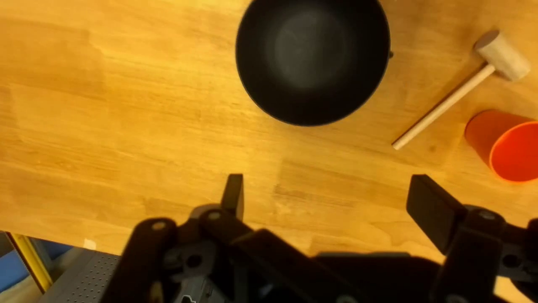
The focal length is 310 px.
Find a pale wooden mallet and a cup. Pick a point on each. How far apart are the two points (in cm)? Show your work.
Pale wooden mallet: at (507, 61), depth ≈ 36.8 cm
Cup: at (501, 133), depth ≈ 35.7 cm
Gap across the image ≈ 8.7 cm
Depth gap = 36.8 - 35.7 = 1.1 cm
Total distance = sqrt(gap across the image^2 + depth gap^2) = sqrt(8.7^2 + 1.1^2) = 8.8 cm
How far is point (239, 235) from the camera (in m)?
0.102
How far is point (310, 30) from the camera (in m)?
0.399
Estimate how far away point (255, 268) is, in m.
0.086
